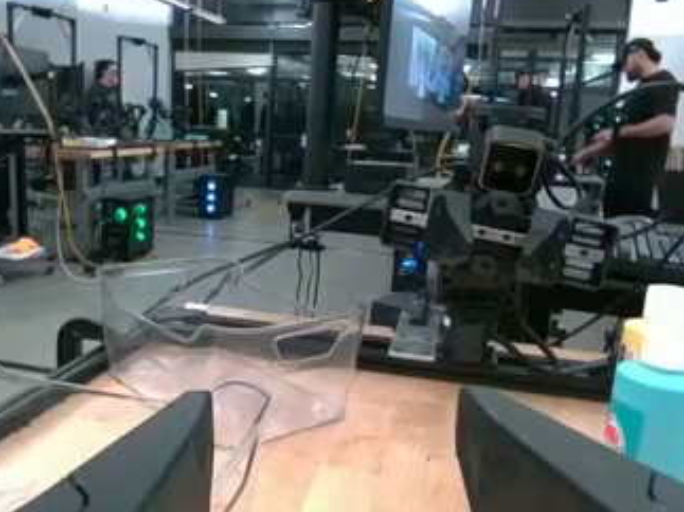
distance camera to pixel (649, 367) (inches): 15.8
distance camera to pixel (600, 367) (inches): 29.5
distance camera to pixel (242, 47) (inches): 215.1
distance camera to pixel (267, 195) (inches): 222.1
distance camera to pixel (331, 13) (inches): 43.6
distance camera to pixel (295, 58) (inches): 213.5
